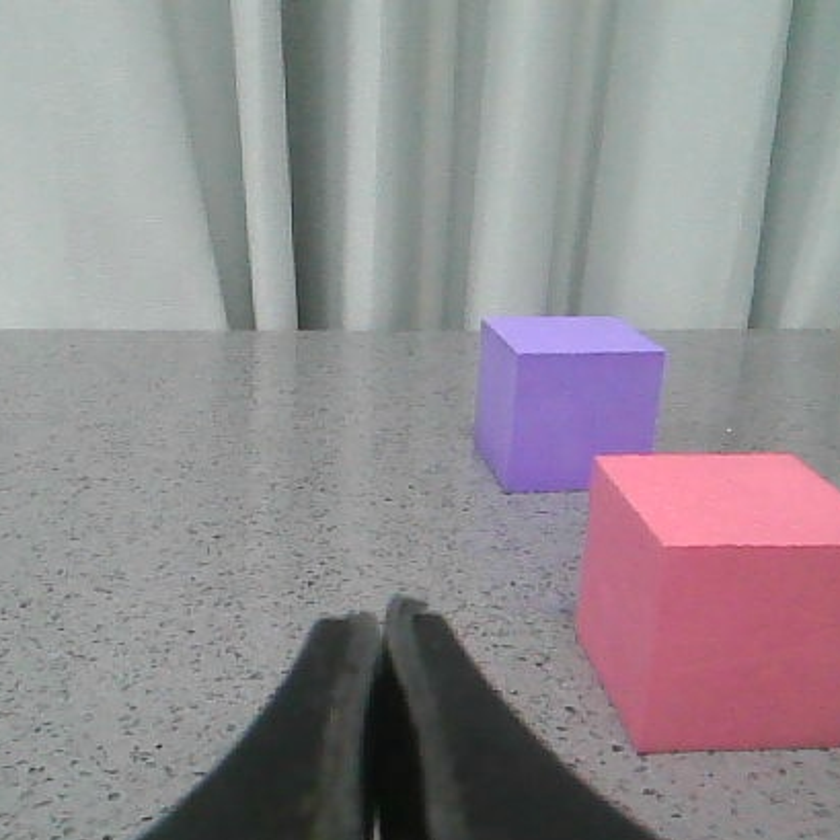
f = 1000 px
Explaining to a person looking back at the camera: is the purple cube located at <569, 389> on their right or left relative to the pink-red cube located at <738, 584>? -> right
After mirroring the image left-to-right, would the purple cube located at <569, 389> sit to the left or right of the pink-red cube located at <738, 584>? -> right
